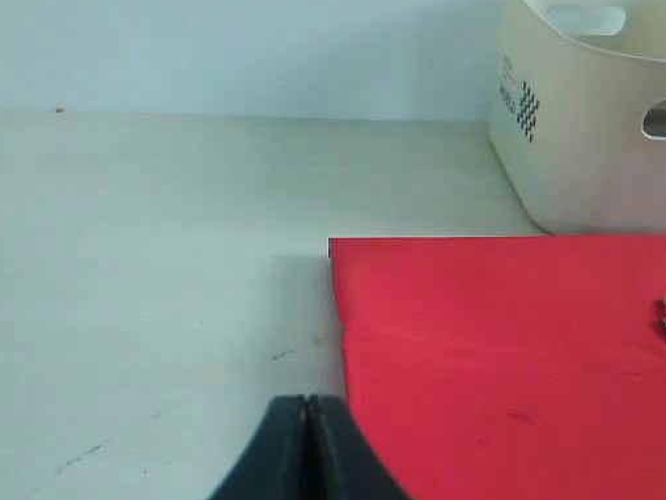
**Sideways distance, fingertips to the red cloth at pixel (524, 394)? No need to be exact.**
5 in right.

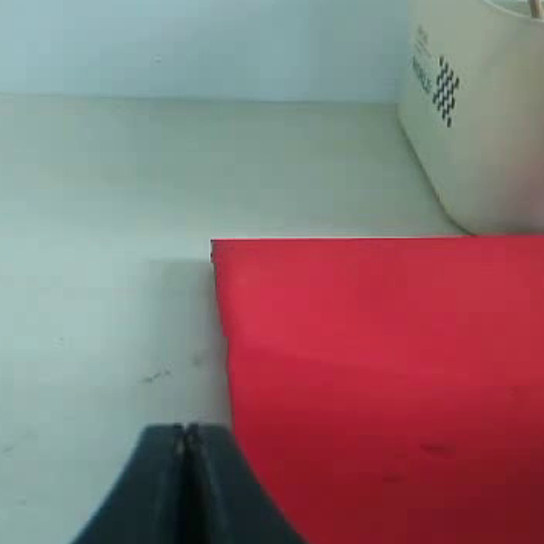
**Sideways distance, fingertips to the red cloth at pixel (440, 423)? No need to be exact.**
5 in right.

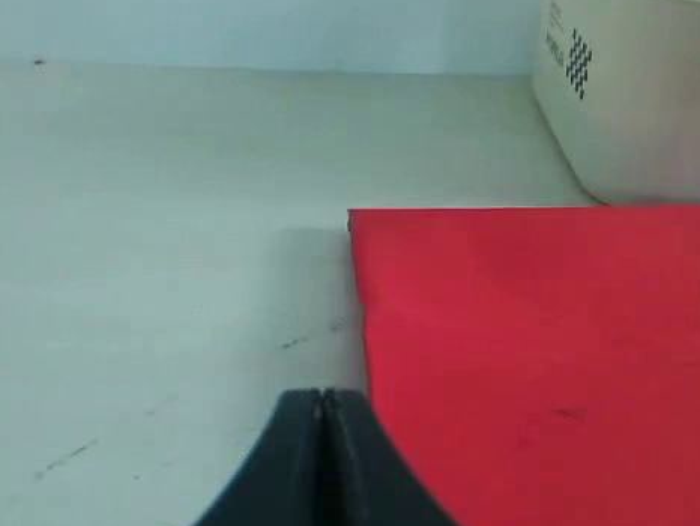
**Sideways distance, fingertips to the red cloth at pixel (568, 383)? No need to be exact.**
5 in right.

